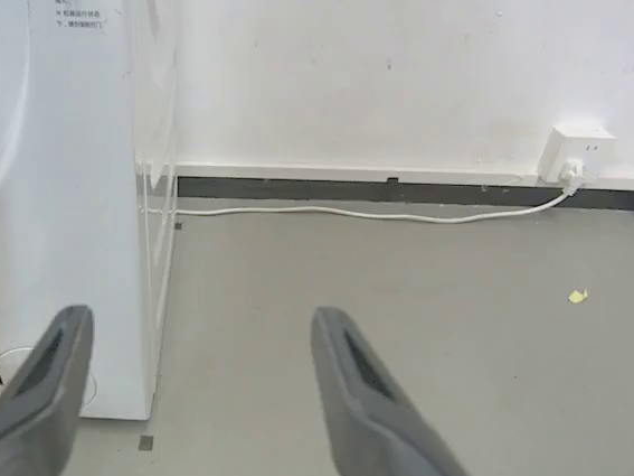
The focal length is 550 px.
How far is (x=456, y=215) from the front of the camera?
1.093 meters

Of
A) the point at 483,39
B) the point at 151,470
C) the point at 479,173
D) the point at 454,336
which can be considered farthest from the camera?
the point at 479,173

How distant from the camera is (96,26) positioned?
0.345 meters

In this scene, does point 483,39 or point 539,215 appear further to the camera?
point 539,215

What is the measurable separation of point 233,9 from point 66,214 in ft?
1.850

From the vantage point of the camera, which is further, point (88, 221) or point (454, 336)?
point (454, 336)

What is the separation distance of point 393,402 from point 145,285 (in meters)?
0.432

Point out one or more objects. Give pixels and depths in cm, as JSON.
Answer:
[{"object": "white wall socket", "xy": [575, 152], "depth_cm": 107.7}, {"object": "grey floor", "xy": [536, 453], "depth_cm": 68.5}, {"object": "white washing machine", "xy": [54, 117], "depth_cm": 37.2}]

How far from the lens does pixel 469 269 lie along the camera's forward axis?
0.966 metres

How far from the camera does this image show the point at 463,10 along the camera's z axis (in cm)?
93.6

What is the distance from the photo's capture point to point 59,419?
0.078 metres

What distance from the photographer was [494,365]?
0.796 meters

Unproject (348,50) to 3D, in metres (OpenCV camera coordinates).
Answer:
(0.044, -0.294, 0.931)

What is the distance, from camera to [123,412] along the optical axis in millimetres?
571

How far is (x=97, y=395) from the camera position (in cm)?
54.5

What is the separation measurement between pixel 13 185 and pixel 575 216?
102.7cm

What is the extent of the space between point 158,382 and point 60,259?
0.286 metres

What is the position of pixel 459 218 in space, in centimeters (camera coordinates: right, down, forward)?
(24.9, -3.1, 108.4)
